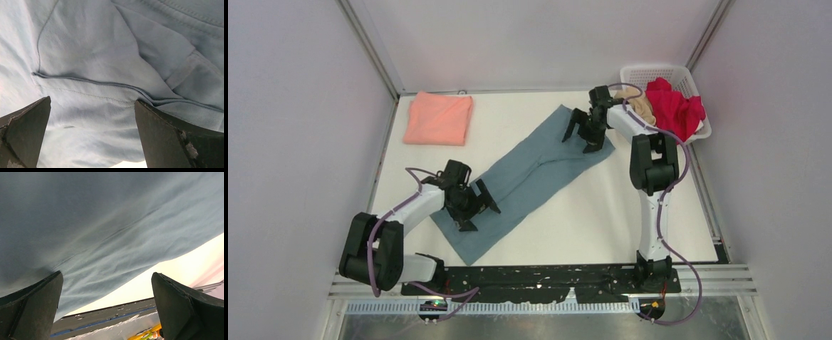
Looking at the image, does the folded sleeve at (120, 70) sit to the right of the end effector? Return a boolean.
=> True
